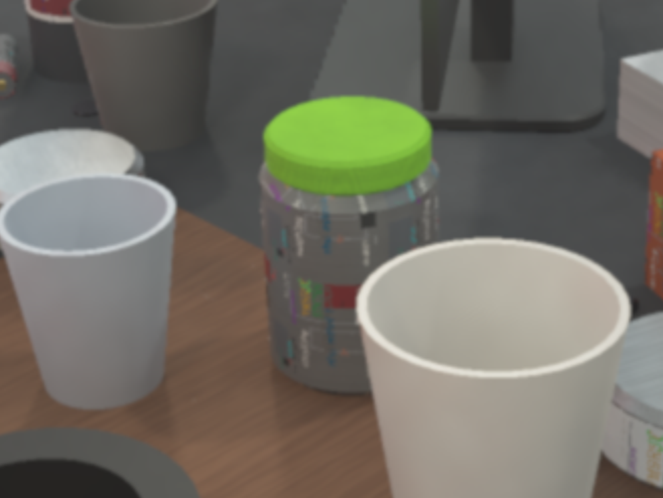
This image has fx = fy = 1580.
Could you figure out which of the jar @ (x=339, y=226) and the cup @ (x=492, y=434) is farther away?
the jar

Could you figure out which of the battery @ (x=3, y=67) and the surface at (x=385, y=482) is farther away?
the battery @ (x=3, y=67)

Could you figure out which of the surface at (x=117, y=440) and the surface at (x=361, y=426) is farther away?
the surface at (x=361, y=426)

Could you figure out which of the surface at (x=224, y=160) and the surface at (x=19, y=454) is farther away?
the surface at (x=224, y=160)

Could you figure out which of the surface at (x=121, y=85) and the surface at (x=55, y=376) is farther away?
the surface at (x=121, y=85)

